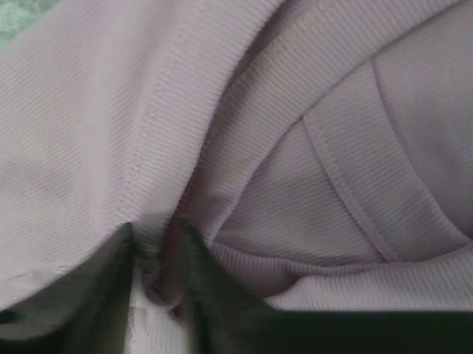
<question>my fingertips and the cloth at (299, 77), less than 1 in apart?</question>
<answer>no</answer>
